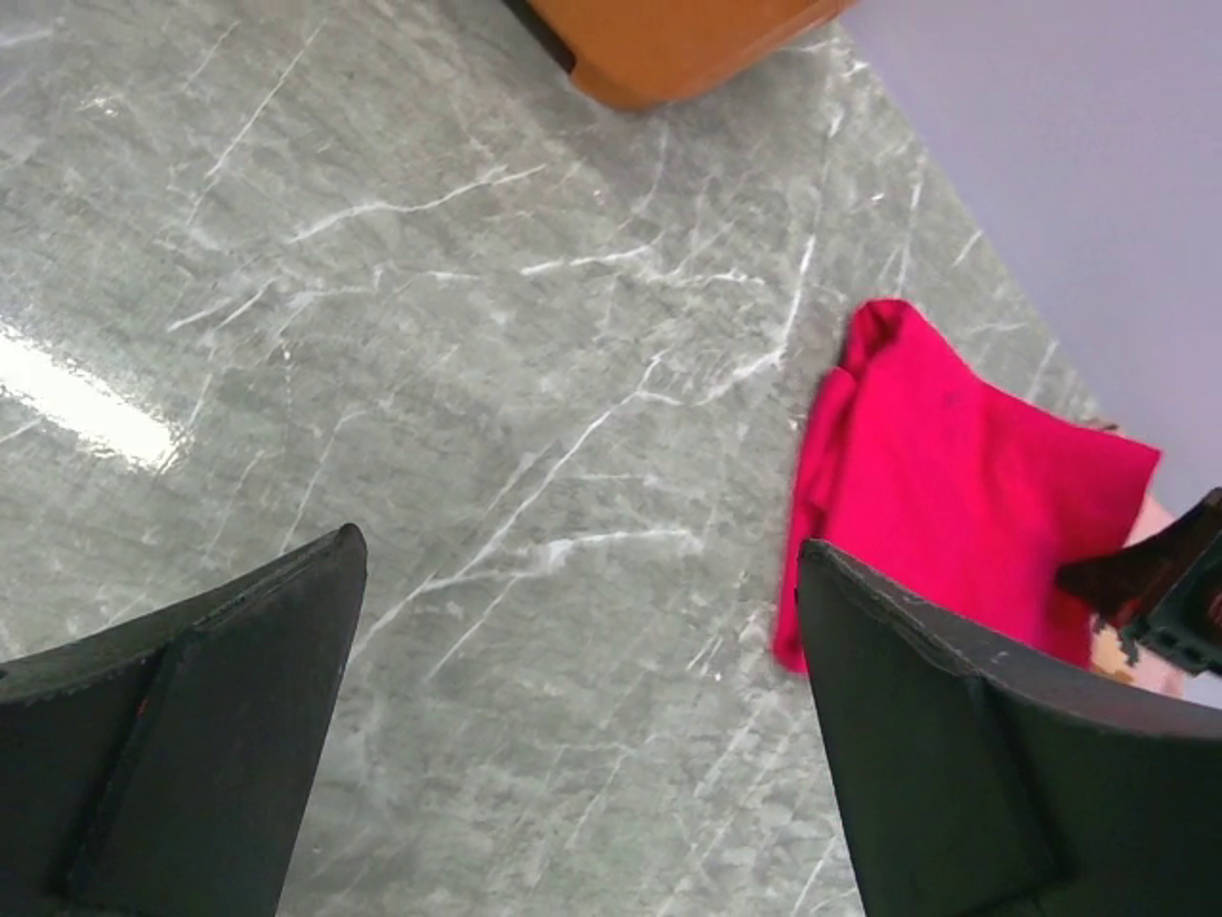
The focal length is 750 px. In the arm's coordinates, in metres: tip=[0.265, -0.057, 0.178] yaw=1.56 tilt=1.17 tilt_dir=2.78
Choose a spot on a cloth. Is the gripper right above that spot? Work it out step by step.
Cloth: pixel (957, 488)
Going straight down, the gripper lands at: (313, 564)
Gap right in the image ≈ 0.420 m
Gap up in the image ≈ 0.063 m
Image right, in the arm's axes = (cos(yaw), sin(yaw)) = (cos(1.56), sin(1.56)) = (0.011, 1.000)
Image up, in the arm's axes = (-sin(yaw), cos(yaw)) = (-1.000, 0.011)
Move = gap right × image right + gap up × image up = 0.420 × (0.011, 1.000) + 0.063 × (-1.000, 0.011) = (-0.058, 0.421) m
Target = tip + move = (0.265, -0.057) + (-0.058, 0.421) = (0.207, 0.364) m
Length of the move = √((-0.058)² + 0.421²) = 0.425 m
Lined up (within 0.02 m)? 0.425 ≥ 0.02, so no
